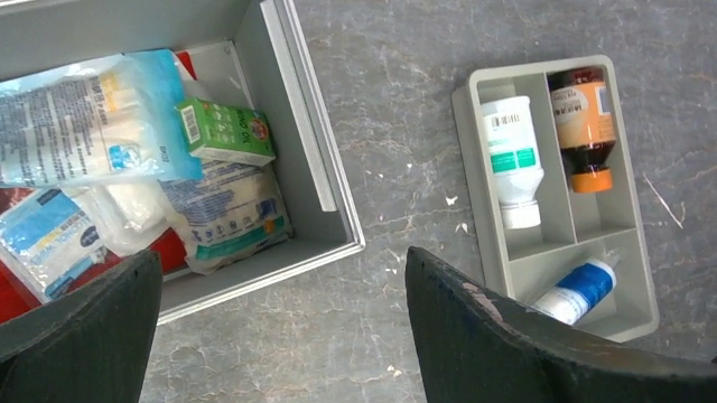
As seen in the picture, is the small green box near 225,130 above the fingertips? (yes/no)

yes

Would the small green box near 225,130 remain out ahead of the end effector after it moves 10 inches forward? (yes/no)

no

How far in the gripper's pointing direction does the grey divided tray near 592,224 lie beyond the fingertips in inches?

approximately 6.8 inches

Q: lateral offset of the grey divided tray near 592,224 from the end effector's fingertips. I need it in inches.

right: 10.9 inches

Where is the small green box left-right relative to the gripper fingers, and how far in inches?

left: 1.4 inches

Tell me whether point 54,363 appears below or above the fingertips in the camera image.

below

